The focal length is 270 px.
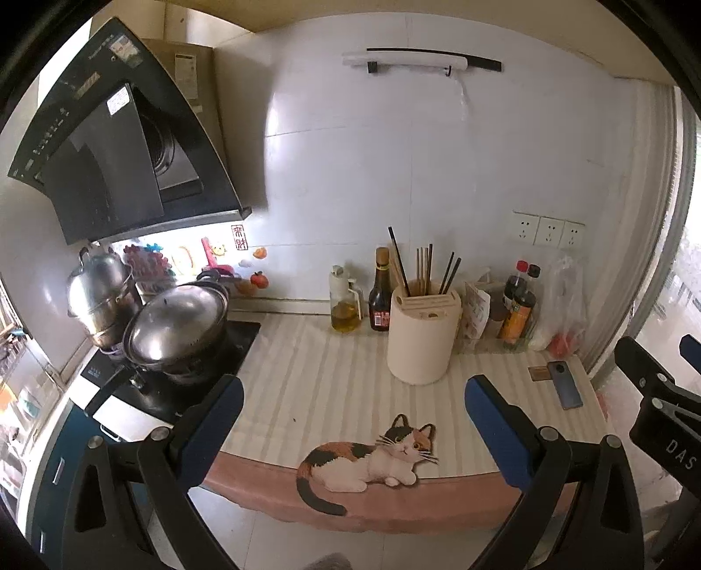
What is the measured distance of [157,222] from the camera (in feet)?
1.81

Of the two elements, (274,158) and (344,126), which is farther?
(274,158)

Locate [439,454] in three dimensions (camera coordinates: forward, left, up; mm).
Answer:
(422, -166, -295)

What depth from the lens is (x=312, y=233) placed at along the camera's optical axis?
63.5 centimetres

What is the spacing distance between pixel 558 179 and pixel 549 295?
11.09 inches

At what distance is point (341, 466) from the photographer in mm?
420

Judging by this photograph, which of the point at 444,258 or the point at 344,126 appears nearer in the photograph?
the point at 344,126

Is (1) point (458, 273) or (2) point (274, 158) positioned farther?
(1) point (458, 273)

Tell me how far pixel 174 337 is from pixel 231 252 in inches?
11.68

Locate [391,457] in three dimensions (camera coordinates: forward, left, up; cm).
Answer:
(42.9, -7.5, -29.6)

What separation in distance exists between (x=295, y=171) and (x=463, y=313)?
515mm

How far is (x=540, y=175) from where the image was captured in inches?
17.85

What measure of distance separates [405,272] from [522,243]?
12.55 inches

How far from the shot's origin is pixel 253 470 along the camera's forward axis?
40.8cm

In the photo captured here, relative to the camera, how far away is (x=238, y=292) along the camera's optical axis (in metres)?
0.78

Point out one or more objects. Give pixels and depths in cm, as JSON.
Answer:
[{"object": "red seal-style sticker", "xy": [239, 237], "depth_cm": 66.4}]

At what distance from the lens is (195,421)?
0.07 meters

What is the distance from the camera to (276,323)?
2.454 feet
